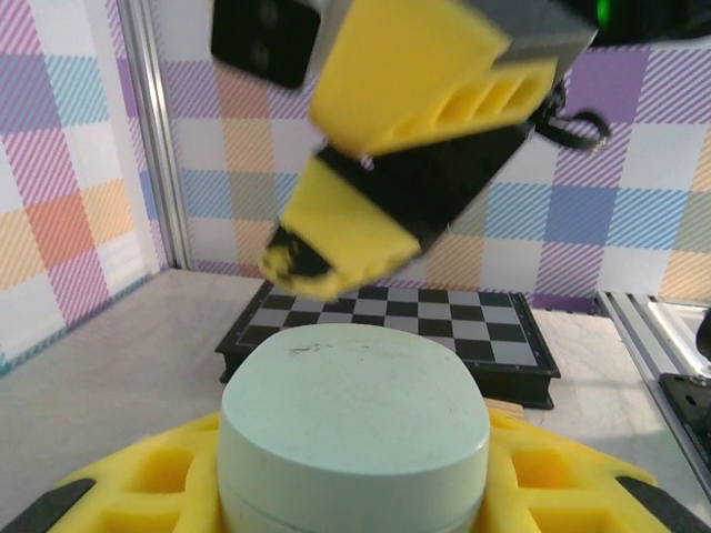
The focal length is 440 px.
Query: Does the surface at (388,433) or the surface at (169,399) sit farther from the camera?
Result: surface at (169,399)
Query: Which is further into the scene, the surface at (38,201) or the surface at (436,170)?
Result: surface at (38,201)
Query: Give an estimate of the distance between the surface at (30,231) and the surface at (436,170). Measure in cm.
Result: 58.8
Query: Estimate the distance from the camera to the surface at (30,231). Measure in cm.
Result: 55.6
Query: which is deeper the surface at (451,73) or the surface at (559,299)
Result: surface at (559,299)
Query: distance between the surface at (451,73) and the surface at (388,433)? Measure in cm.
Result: 6.8
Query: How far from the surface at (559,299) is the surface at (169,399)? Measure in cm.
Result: 58.6
